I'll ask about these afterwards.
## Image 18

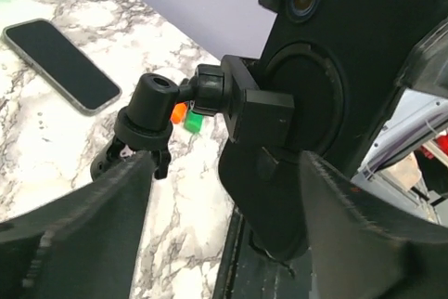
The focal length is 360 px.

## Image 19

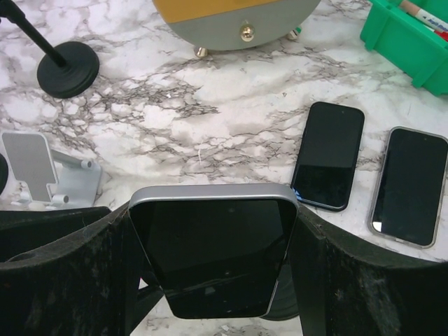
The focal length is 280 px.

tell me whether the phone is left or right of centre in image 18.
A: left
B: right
A
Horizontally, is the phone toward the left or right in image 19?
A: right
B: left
A
